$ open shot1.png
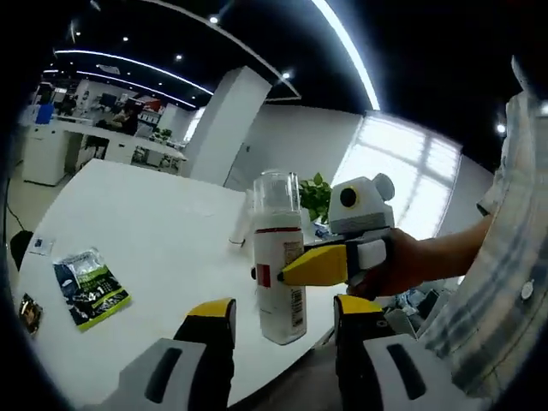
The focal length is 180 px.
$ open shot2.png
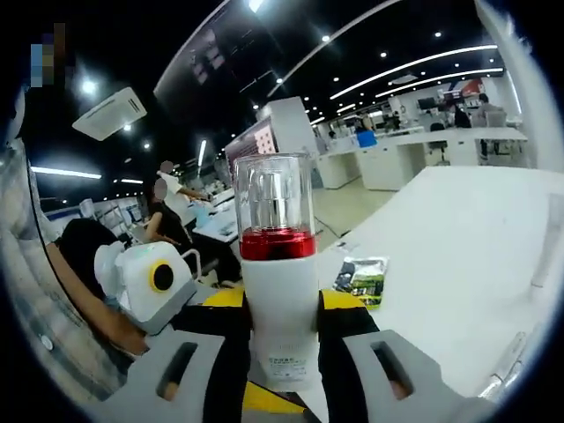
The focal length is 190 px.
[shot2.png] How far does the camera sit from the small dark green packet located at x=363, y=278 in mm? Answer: 356 mm.
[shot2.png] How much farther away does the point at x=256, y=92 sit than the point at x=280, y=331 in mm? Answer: 3638 mm.
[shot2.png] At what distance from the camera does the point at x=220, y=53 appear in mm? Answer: 401 mm.
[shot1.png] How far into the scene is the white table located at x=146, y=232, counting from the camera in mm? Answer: 360 mm.
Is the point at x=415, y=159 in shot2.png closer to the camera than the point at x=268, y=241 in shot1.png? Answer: No.
